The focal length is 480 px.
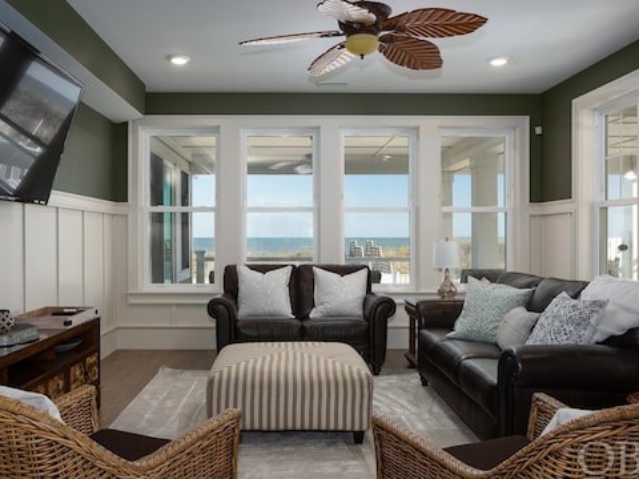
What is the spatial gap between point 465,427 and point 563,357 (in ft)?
2.95

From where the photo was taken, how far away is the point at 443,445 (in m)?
2.77

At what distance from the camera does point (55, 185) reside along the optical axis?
3.67 metres

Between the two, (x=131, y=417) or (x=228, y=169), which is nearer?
(x=131, y=417)

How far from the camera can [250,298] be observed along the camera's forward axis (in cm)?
426

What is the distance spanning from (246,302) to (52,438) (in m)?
3.26

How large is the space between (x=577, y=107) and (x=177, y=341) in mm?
4563

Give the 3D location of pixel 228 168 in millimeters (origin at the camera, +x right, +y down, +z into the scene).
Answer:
(-979, -762, 5105)

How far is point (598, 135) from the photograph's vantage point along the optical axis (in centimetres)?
459

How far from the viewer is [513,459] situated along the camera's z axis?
1109mm

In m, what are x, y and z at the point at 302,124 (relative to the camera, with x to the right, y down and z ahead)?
(-0.18, -1.24, 5.17)

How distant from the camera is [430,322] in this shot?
386 cm

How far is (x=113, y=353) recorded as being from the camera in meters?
4.78

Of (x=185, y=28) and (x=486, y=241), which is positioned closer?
(x=185, y=28)

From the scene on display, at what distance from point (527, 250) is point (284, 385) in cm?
374

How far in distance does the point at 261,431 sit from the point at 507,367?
137cm

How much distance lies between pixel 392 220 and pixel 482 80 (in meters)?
1.66

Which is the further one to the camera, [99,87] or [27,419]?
[99,87]

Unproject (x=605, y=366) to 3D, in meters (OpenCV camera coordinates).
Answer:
(1.36, 0.61, 2.38)

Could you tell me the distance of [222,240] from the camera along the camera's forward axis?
16.7 ft

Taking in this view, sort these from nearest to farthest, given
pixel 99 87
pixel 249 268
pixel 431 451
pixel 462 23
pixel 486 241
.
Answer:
pixel 431 451
pixel 462 23
pixel 99 87
pixel 249 268
pixel 486 241

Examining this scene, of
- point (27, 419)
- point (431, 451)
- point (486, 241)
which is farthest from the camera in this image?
point (486, 241)

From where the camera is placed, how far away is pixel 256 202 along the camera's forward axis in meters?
5.27
